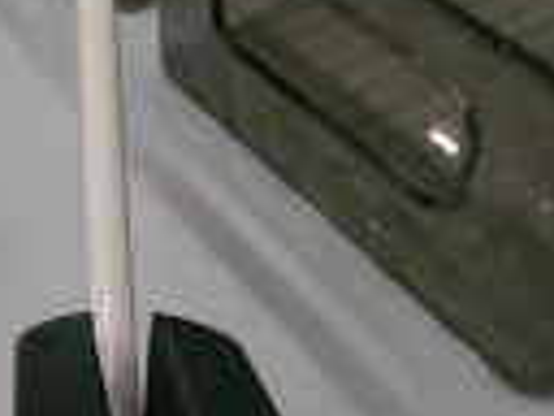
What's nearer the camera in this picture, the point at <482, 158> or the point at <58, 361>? point at <58, 361>
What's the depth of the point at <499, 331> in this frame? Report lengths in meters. 0.219
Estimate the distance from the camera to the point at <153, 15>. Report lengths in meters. 0.315
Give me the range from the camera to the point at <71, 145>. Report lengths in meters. 0.273
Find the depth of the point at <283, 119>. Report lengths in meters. 0.249
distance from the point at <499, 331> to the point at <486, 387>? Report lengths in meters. 0.014
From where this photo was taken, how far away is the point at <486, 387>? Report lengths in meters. 0.224
